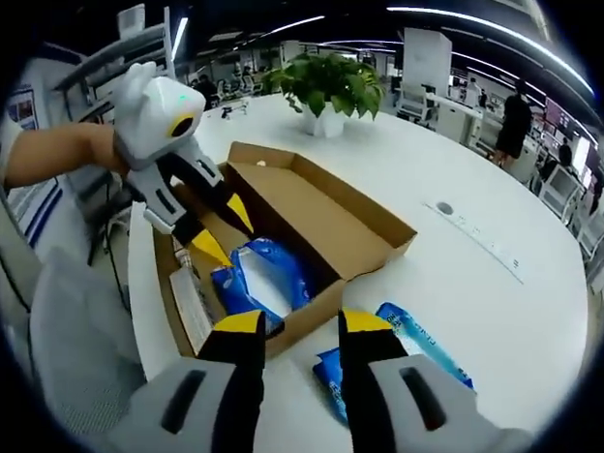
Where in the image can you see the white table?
(494,314)

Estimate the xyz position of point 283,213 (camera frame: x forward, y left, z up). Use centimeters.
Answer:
(23.2, 2.2, 1.5)

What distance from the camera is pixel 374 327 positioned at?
0.084 metres

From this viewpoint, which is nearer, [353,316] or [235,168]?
[353,316]

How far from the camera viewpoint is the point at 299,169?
0.419 m

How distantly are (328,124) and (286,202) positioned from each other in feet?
1.494

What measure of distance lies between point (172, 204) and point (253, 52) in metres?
6.799

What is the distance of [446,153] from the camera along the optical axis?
0.565 m

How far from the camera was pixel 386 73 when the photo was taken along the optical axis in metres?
4.060

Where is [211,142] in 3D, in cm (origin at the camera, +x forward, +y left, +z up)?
(68.5, 34.9, 32.2)

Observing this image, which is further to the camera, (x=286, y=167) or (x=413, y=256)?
(x=286, y=167)

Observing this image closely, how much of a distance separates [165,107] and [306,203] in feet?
0.736

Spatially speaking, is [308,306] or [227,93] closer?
[308,306]

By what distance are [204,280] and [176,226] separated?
0.453ft

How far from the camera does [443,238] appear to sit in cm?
30.0

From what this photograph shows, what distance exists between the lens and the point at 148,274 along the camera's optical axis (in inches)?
10.71

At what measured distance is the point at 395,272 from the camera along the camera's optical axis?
26.5 centimetres

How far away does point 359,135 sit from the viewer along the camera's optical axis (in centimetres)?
64.7
